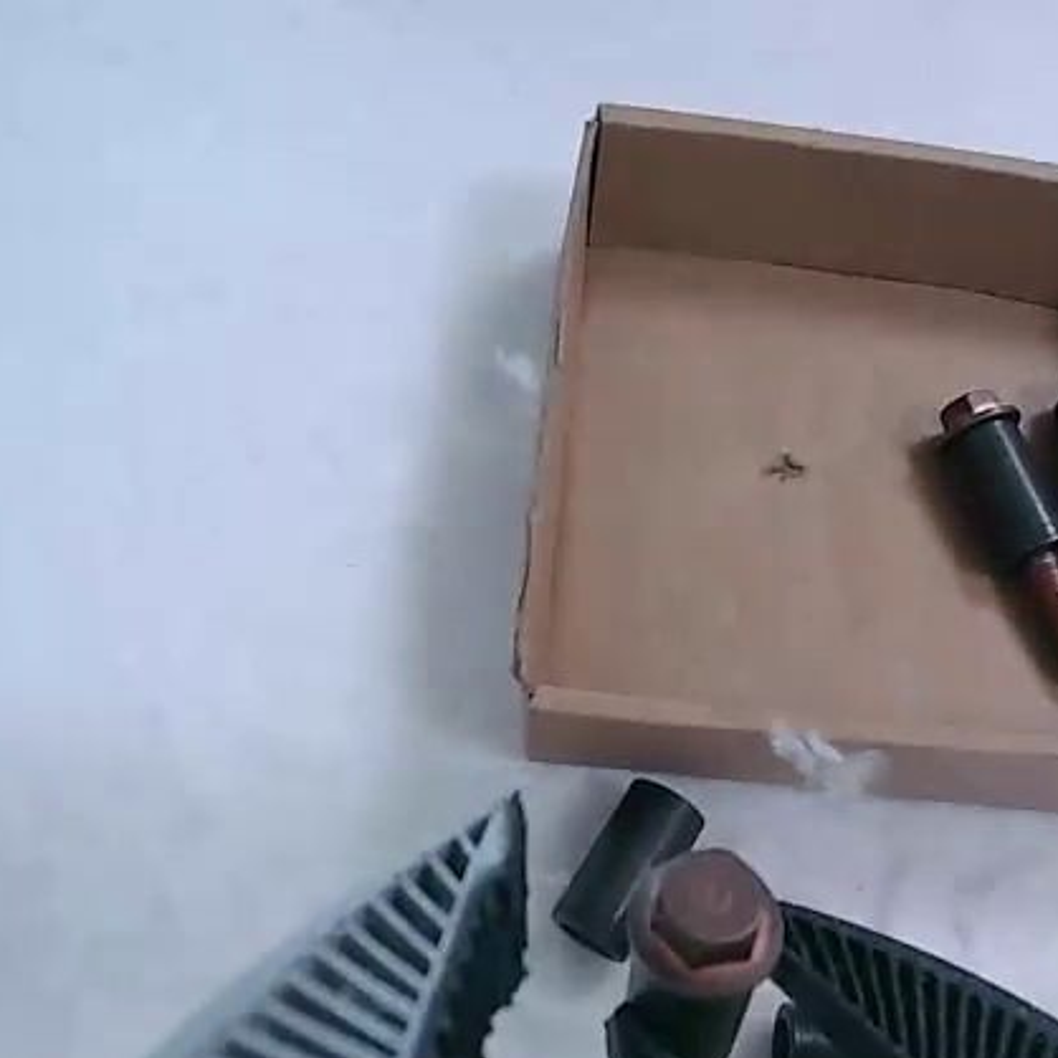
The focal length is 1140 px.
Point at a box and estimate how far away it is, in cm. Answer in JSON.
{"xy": [897, 747], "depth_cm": 22.8}
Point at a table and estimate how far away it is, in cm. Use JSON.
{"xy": [84, 507], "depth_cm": 27.8}
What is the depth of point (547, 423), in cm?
25.4
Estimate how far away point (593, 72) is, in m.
0.359
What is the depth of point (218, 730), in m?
0.258
